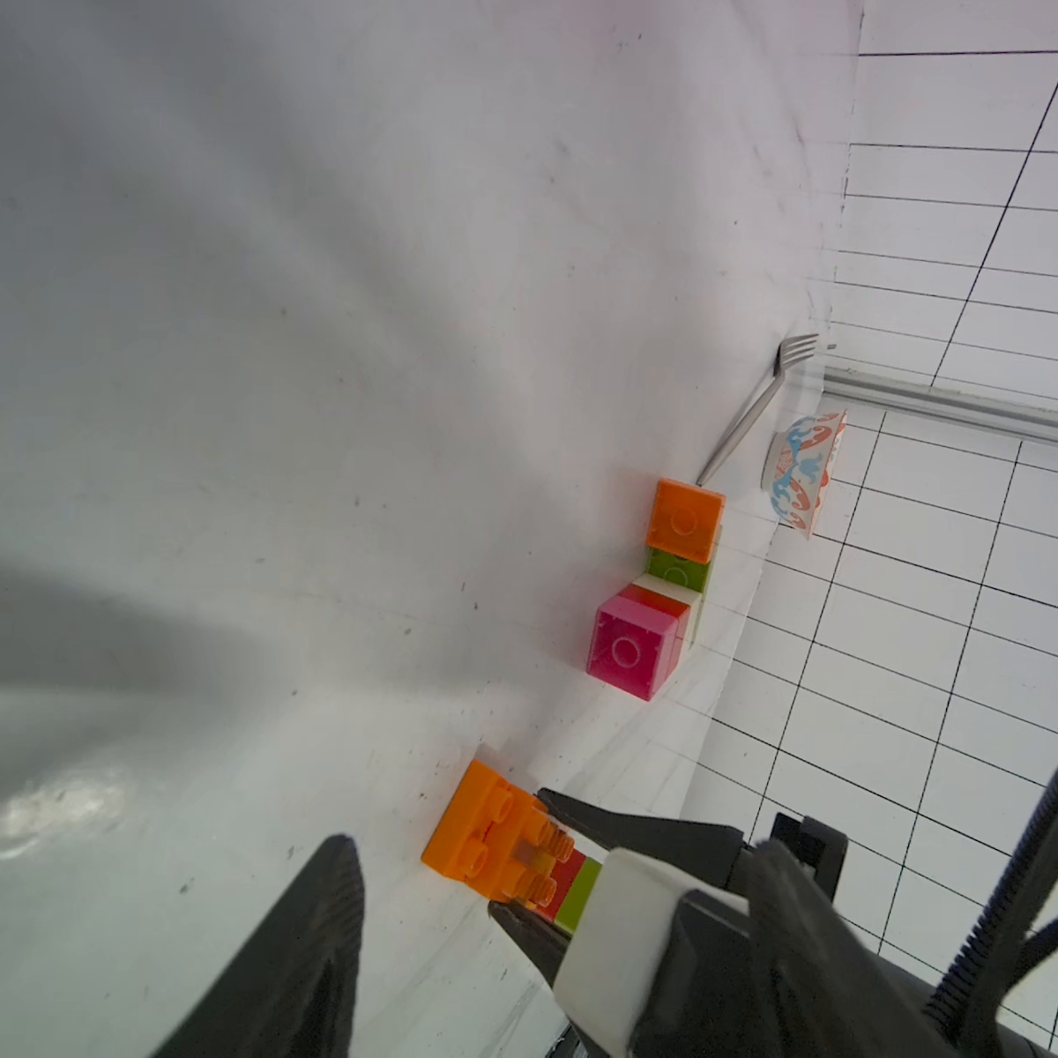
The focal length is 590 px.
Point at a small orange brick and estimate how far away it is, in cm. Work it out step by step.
Location: (689, 509)
Opposite edges: (675, 554), (694, 486)
Size in the image = √((694 - 675)² + (554 - 486)²) = 71 px
Actual size ≈ 3.3 cm
Depth = focal length · actual size / size in the image = 590 · 3.3 / 71 = 27.4 cm
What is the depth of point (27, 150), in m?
0.06
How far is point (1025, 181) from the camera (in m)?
0.49
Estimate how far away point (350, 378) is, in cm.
10.8
